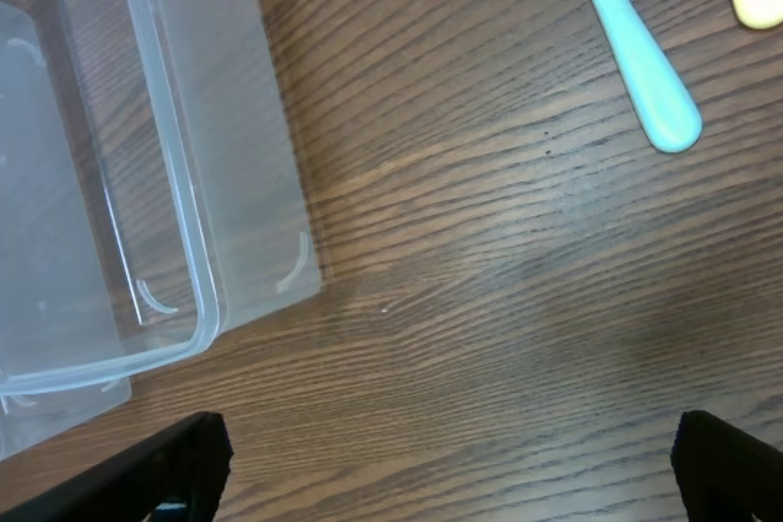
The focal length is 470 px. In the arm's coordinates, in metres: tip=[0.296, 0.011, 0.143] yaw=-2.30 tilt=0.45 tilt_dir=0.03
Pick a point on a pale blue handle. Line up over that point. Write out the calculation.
Pale blue handle: at (667, 109)
Spot straight below the gripper: (541, 297)
Error right in the image ≈ 0.054 m
Error up in the image ≈ 0.088 m
Image right, in the arm's axes = (cos(yaw), sin(yaw)) = (cos(-2.30), sin(-2.30)) = (-0.666, -0.746)
Image up, in the arm's axes = (-sin(yaw), cos(yaw)) = (0.746, -0.666)
Move = error right × image right + error up × image up = 0.054 × (-0.666, -0.746) + 0.088 × (0.746, -0.666) = (0.030, -0.099) m
Goal = tip + move = (0.296, 0.011) + (0.030, -0.099) = (0.326, -0.088) m
Distance to move = √(0.030² + (-0.099)²) = 0.103 m
Lined up before moving (within 0.02 m)? 0.103 ≥ 0.02, so no
